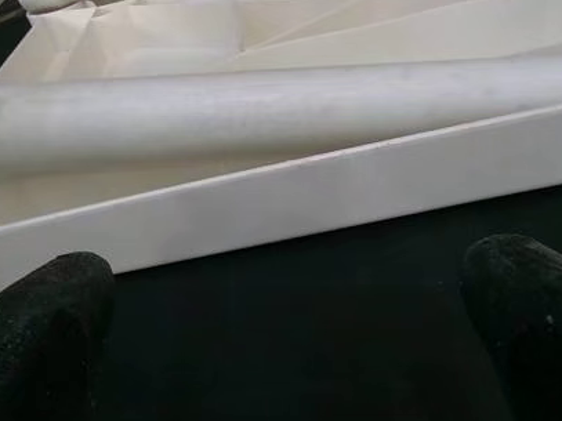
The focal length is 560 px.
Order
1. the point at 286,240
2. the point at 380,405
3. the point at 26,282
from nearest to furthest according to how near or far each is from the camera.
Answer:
1. the point at 26,282
2. the point at 380,405
3. the point at 286,240

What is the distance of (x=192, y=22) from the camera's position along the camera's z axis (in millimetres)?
400

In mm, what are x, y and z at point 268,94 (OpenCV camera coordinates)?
(-5, -43, 210)

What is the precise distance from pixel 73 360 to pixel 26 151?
5.95 inches

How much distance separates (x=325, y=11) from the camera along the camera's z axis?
367 millimetres

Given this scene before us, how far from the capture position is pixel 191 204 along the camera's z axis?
0.214 m

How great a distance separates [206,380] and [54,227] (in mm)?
85

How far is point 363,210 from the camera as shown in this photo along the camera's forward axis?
0.221 m

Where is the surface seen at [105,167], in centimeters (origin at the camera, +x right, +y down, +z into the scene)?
(-6.9, -1.7, 21.6)

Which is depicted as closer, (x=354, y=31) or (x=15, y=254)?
(x=15, y=254)

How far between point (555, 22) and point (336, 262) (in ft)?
0.592

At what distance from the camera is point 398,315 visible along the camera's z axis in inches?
7.60

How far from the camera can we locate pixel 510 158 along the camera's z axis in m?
0.215

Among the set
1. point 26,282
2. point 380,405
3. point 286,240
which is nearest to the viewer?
point 26,282

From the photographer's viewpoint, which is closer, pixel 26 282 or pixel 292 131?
pixel 26 282

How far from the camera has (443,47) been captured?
0.302 metres

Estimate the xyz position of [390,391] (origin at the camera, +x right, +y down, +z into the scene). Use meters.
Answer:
(0.032, 0.053, 0.169)

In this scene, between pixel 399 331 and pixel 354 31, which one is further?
pixel 354 31

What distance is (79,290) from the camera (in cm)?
8.4

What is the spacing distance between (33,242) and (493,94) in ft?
0.604

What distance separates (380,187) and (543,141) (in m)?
0.062

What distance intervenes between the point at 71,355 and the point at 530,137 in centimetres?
18.7

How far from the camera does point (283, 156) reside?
0.217 meters
